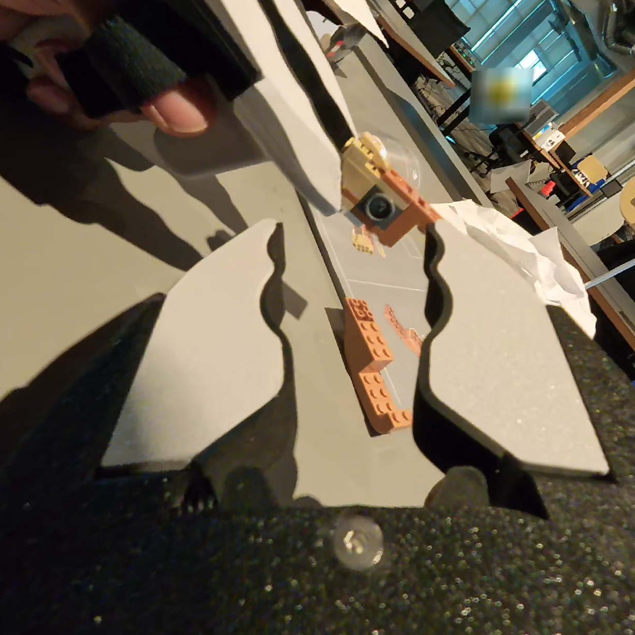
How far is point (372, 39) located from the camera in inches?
32.99

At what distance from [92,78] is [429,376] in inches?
5.81

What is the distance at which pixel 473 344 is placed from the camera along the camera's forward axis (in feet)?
0.268

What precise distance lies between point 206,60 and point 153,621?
0.130 meters

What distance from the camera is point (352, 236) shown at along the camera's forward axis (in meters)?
0.299

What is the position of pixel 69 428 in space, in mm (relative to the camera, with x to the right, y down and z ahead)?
(-38, 16, 73)

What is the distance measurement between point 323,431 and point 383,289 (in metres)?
0.123

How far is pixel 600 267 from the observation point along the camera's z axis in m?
1.918

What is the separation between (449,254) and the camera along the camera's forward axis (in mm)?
104

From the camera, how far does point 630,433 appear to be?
6.6 cm

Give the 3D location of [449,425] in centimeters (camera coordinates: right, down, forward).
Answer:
(2.2, 1.7, 7.0)

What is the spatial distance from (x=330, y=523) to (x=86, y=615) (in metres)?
0.027

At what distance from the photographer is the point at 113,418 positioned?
74 mm

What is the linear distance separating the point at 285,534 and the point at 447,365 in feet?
0.130

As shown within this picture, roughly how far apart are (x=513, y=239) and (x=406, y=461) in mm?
316

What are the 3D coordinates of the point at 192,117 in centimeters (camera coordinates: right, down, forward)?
(-4.0, -6.5, 13.1)

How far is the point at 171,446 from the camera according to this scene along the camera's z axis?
0.229 ft

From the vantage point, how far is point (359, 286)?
0.271 meters
